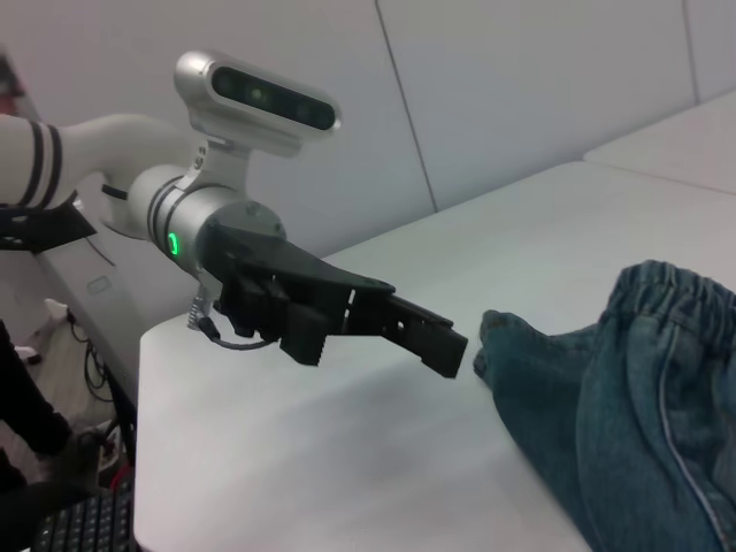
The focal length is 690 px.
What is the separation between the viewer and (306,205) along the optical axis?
2.872 ft

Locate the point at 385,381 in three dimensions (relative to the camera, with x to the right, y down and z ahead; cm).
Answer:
(0.9, 8.3, 55.5)

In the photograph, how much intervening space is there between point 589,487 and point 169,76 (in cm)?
62.9

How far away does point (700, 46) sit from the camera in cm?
93.0

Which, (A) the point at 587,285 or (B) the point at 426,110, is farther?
(B) the point at 426,110

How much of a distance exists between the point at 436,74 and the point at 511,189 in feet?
0.563

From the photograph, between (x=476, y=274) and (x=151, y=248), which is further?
(x=151, y=248)

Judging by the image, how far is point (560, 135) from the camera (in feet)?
3.035

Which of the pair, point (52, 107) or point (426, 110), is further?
point (426, 110)

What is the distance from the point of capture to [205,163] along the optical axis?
463 mm

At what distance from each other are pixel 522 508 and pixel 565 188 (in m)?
0.522

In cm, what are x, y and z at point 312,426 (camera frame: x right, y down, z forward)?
(-4.7, 11.3, 52.9)

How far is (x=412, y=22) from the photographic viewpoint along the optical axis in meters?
0.828

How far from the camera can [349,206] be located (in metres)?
0.889

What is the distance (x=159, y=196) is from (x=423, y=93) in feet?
1.563

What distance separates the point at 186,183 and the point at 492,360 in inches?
9.53

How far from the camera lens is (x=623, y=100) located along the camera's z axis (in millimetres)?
930

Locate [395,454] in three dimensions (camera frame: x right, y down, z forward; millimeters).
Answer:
(14, 119, 467)

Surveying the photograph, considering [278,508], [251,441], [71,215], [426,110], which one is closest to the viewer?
[278,508]

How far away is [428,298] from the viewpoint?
0.671 meters

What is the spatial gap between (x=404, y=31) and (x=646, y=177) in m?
0.327

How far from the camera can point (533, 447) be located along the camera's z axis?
423mm

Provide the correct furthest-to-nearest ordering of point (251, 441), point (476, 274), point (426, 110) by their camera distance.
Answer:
point (426, 110) > point (476, 274) > point (251, 441)
